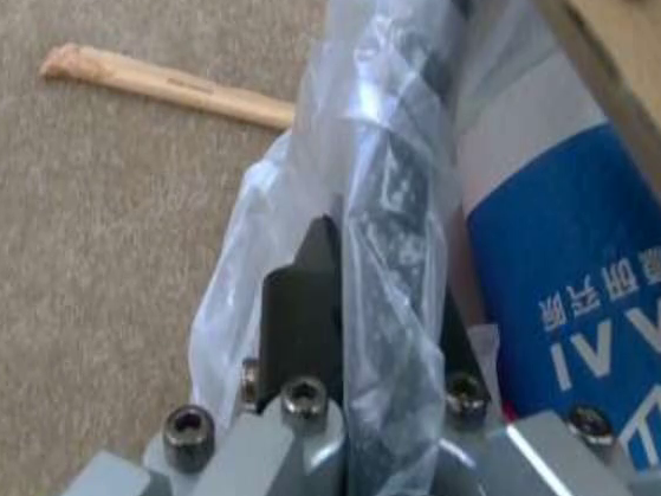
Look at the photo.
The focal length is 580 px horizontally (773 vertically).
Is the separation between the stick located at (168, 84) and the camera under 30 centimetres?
No
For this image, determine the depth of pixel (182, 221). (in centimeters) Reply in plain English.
Somewhere near 41.5 centimetres.
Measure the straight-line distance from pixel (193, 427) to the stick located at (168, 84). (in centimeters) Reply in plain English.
Best guess: 37.8 centimetres.
